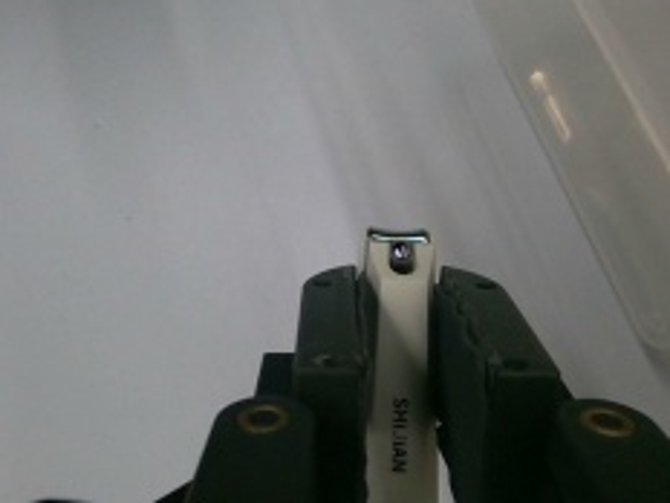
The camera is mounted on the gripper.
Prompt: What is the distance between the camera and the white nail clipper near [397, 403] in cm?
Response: Roughly 8.2 centimeters

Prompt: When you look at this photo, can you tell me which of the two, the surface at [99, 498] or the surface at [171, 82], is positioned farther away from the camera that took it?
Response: The surface at [171, 82]

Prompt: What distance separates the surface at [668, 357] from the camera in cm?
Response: Roughly 17.0 centimeters

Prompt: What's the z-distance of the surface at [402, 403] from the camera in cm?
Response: Roughly 8.2 centimeters

